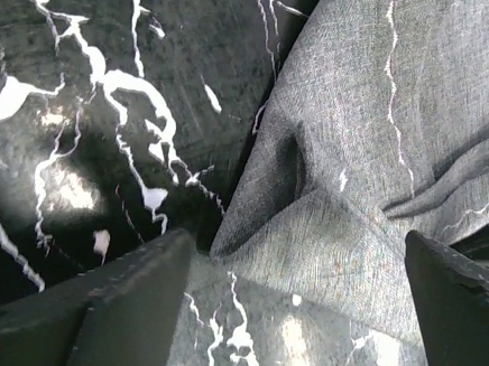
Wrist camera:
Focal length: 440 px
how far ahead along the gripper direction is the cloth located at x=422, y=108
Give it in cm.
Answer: Around 10.0 cm
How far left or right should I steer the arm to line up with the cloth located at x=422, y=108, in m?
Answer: Right by 0.064 m
